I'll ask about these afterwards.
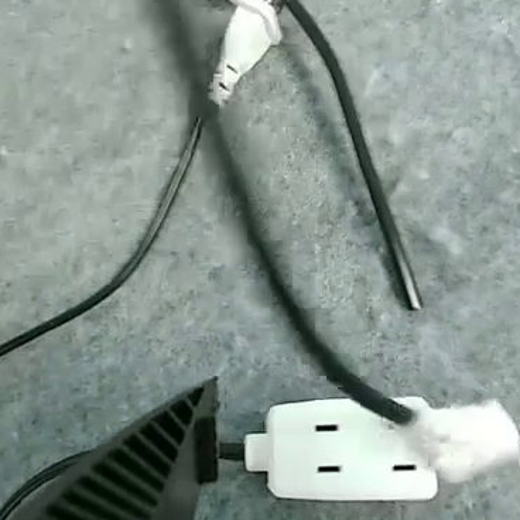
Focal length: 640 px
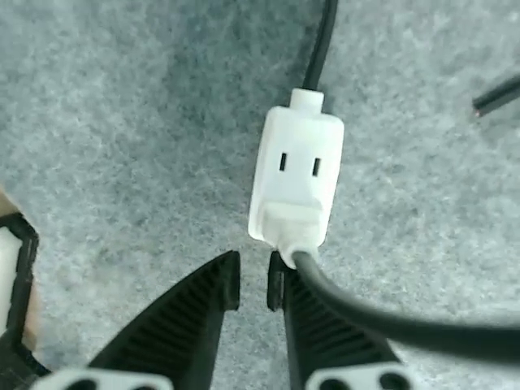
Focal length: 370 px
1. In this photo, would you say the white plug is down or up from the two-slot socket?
down
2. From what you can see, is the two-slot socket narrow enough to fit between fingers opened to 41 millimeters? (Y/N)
Y
